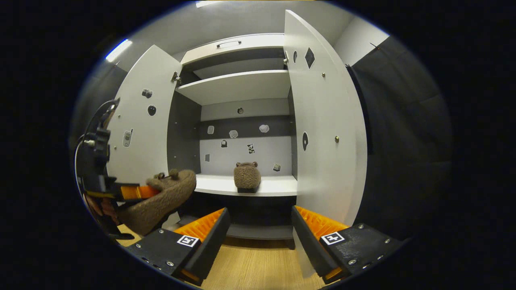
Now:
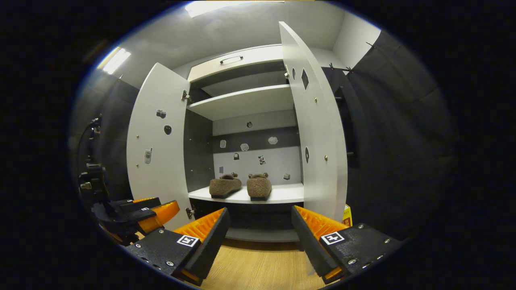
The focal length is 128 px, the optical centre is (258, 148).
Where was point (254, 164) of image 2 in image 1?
[243, 153]
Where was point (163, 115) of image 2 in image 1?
[149, 95]
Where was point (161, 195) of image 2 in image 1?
[141, 181]
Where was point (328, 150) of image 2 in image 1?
[339, 130]
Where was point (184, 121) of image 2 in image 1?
[171, 102]
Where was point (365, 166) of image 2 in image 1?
hidden
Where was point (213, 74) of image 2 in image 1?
[208, 57]
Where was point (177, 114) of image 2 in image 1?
[164, 95]
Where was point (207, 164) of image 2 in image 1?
[192, 151]
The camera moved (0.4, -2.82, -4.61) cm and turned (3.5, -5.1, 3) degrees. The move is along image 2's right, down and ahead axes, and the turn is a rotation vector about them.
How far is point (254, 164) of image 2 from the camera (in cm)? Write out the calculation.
Match in image 1: (243, 153)
Lens distortion: small
Without the rotation = (243, 153) rotated by (-3.5, 5.1, -3) degrees = (255, 161)
Disparity in y = 161 - 164 = -3 px, too small to triangulate
Depth by eye ~ 71.8 cm
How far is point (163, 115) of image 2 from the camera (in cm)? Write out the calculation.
Match in image 1: (149, 95)
Lens distortion: too large to triangulate
Depth by eye ~ 36.5 cm
